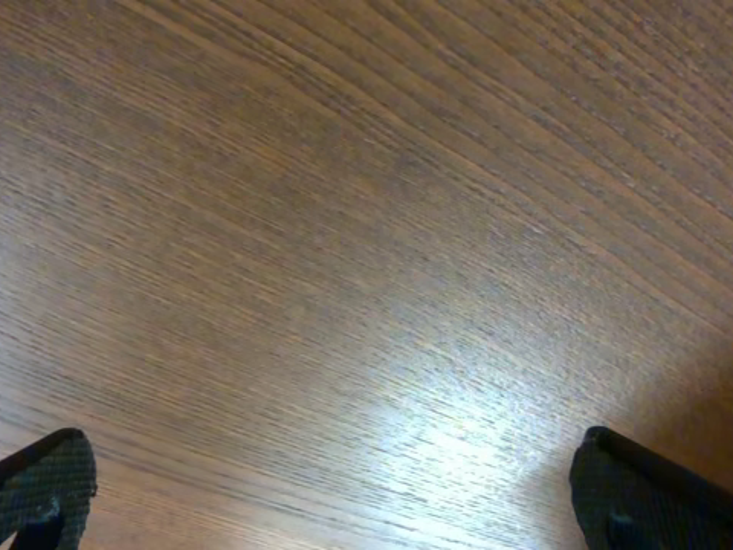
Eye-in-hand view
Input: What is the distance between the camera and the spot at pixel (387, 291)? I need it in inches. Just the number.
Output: 6.8
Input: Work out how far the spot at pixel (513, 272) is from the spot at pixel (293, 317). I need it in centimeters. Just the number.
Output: 7.8
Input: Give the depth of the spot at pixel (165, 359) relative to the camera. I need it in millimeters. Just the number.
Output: 178
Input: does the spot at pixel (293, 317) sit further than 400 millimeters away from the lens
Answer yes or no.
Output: No
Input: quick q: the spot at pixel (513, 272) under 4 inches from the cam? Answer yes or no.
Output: No
